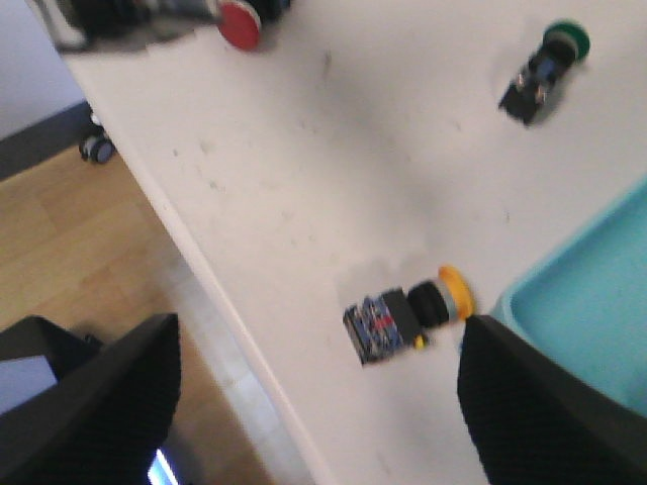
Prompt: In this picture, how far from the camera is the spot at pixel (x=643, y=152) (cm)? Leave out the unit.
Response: 41.7

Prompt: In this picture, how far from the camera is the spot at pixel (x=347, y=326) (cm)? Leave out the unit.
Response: 32.9

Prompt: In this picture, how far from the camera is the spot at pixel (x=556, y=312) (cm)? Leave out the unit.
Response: 35.4

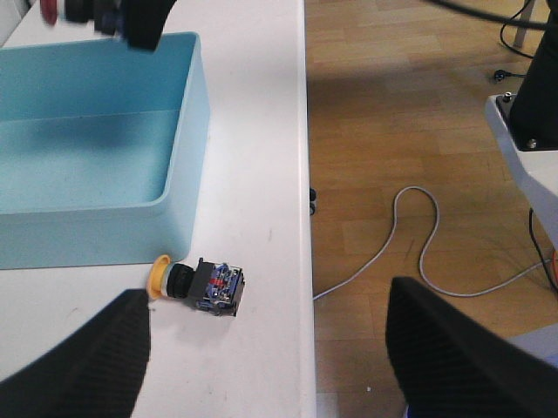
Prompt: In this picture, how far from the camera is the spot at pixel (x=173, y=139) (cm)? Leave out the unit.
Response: 51.8

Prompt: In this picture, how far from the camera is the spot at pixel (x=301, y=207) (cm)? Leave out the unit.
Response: 43.8

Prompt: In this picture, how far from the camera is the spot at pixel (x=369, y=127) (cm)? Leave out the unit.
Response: 164.6

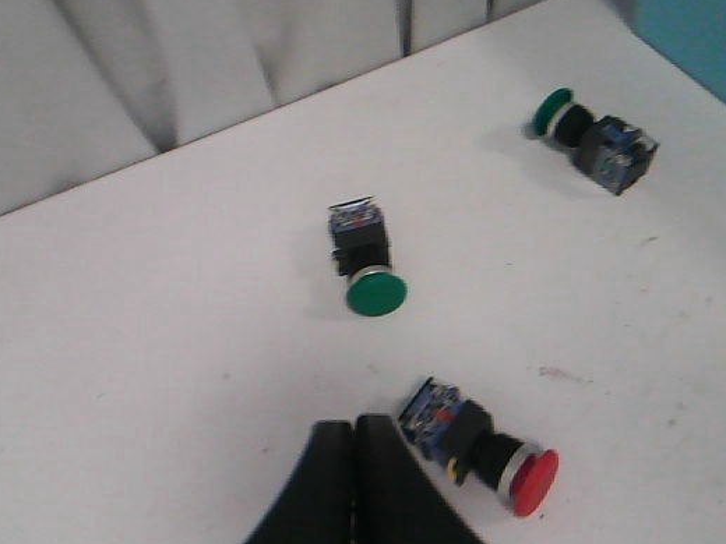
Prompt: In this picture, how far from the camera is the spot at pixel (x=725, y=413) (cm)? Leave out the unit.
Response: 38.0

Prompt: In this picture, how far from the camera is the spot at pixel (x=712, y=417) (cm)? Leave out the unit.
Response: 38.0

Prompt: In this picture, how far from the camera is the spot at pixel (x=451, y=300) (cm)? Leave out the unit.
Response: 44.4

